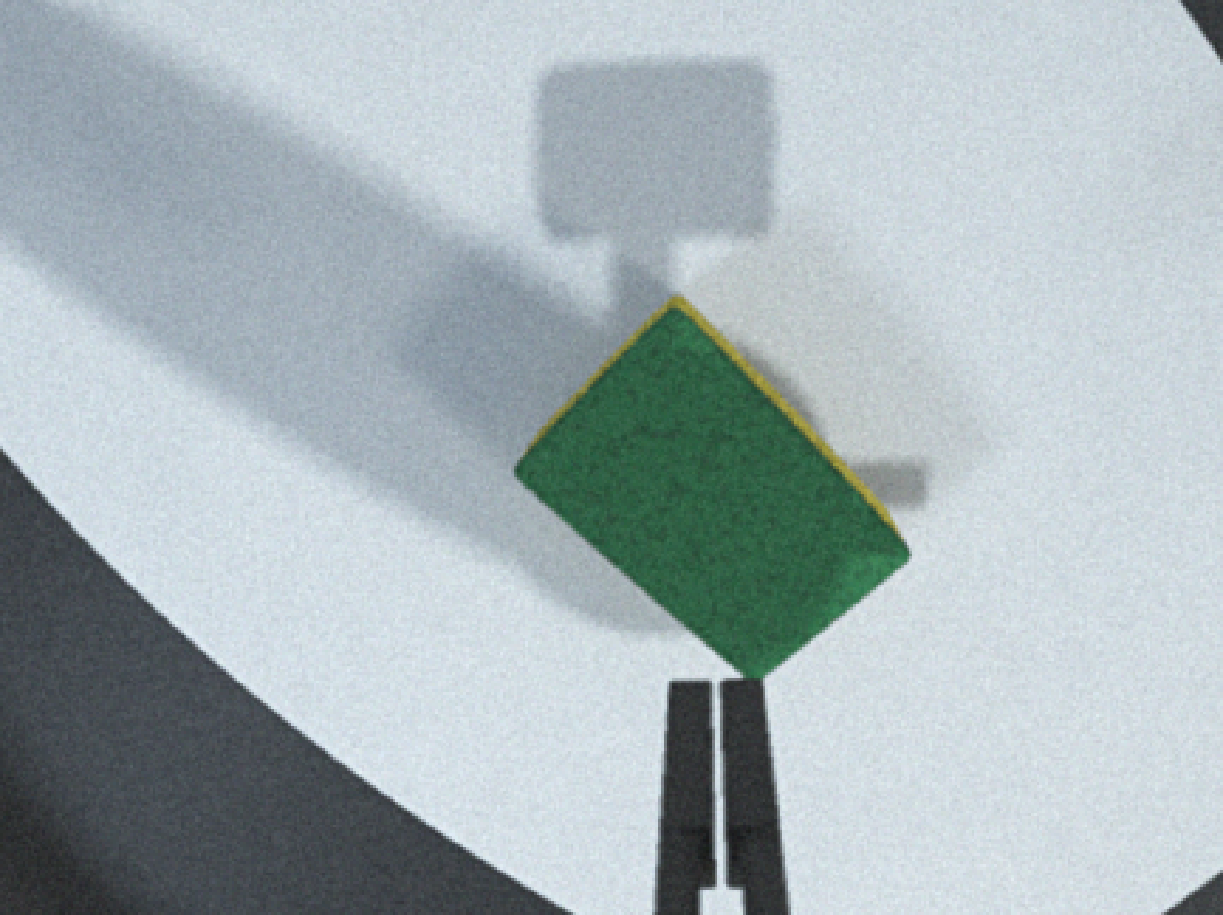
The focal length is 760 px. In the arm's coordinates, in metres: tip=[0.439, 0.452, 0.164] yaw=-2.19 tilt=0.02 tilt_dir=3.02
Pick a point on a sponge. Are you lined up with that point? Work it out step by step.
Sponge: pixel (713, 492)
Where the gripper would land: (709, 525)
Offset right in the image: about 0.001 m
Offset up in the image: about 0.009 m
Image right, in the arm's axes = (cos(yaw), sin(yaw)) = (cos(-2.19), sin(-2.19)) = (-0.580, -0.814)
Image up, in the arm's axes = (-sin(yaw), cos(yaw)) = (0.814, -0.580)
Move = offset right * image right + offset up * image up = 0.001 * (-0.580, -0.814) + 0.009 * (0.814, -0.580) = (0.007, -0.006) m
Target = tip + move = (0.439, 0.452) + (0.007, -0.006) = (0.446, 0.446) m
Distance to move = sqrt(0.007^2 + (-0.006)^2) = 0.009 m
Lined up (within 0.02 m)? 0.009 < 0.02, so yes
